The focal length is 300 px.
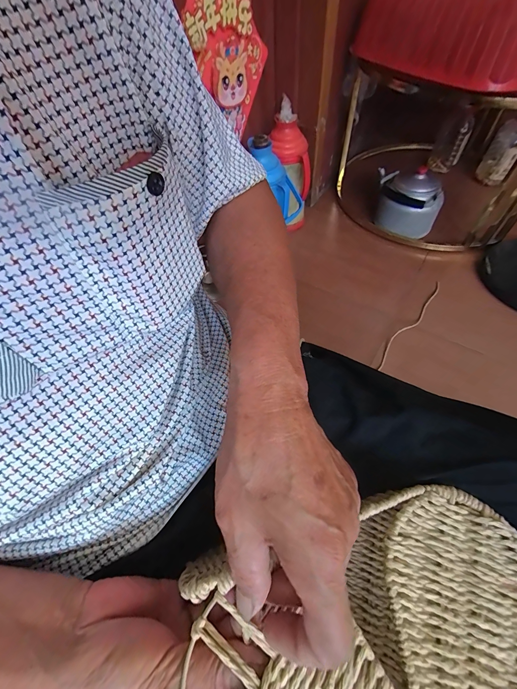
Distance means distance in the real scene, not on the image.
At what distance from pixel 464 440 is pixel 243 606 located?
21.6 cm

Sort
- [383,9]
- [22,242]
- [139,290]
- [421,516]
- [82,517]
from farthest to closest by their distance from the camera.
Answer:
[383,9] → [421,516] → [82,517] → [139,290] → [22,242]

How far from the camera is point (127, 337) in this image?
0.678 ft

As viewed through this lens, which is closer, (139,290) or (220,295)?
(139,290)

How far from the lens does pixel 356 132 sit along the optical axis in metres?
1.263

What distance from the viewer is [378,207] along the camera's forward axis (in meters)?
1.111

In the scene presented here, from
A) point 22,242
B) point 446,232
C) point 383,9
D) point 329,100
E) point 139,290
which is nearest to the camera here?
point 22,242

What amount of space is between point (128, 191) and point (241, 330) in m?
0.103

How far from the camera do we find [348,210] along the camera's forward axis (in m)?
1.223

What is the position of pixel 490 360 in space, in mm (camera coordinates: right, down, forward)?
(651, 46, 836)

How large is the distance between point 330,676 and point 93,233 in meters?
0.291

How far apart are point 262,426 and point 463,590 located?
19.9 cm

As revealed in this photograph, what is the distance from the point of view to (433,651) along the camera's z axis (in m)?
0.196

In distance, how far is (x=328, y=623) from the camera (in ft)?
0.489

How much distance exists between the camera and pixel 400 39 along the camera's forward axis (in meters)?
0.737

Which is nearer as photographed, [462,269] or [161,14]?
[161,14]

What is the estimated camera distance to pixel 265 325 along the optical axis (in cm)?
20.8

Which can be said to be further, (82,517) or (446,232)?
(446,232)

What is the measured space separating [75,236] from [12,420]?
141 millimetres

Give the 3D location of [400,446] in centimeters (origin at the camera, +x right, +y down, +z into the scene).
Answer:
(12.6, 9.1, 26.5)

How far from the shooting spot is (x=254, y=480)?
16.4cm

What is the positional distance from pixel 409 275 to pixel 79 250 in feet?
3.733

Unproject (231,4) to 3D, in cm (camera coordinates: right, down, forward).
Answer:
(-6.3, -79.2, 69.3)
